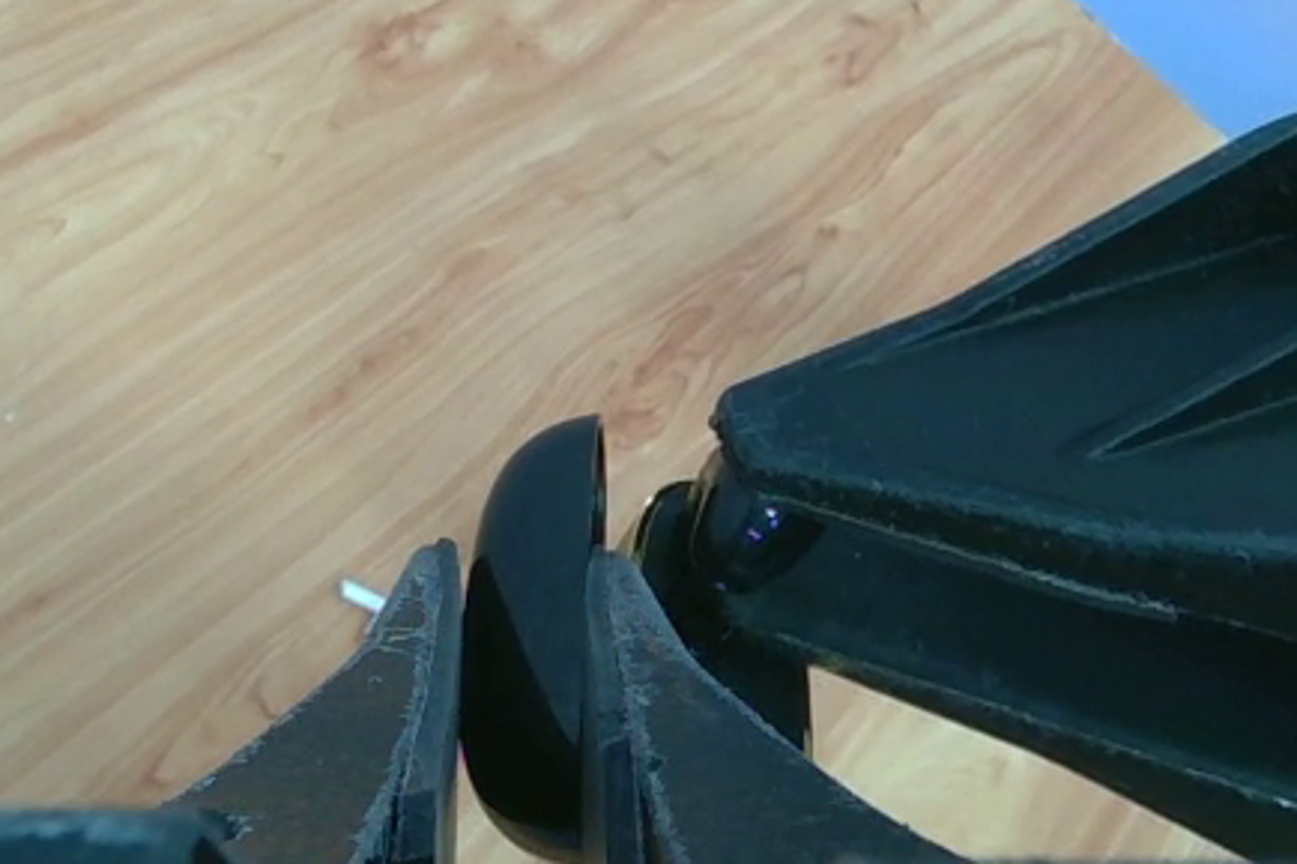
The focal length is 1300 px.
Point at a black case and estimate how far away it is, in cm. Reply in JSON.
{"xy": [530, 745], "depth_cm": 13.0}
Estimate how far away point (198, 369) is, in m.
0.46
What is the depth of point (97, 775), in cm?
39.4
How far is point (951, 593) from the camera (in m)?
0.15
